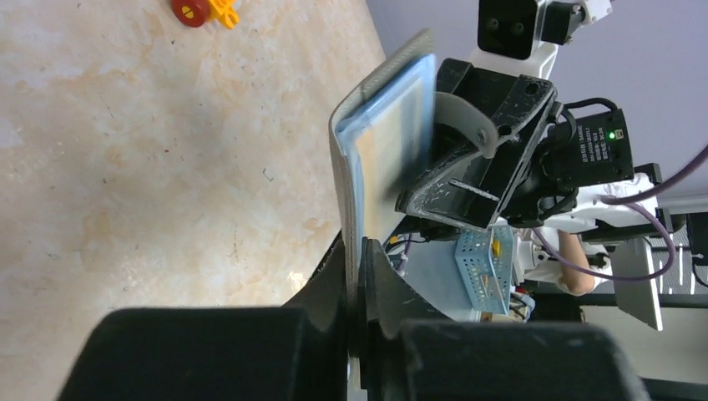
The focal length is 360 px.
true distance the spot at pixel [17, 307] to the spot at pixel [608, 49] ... 76.8 centimetres
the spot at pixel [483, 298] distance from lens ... 87.2 centimetres
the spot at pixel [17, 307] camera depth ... 19.2 centimetres
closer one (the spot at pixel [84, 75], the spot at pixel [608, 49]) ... the spot at pixel [84, 75]
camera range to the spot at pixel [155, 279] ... 25.6 centimetres
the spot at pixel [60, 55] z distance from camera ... 22.2 centimetres
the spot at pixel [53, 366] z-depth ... 20.2 centimetres
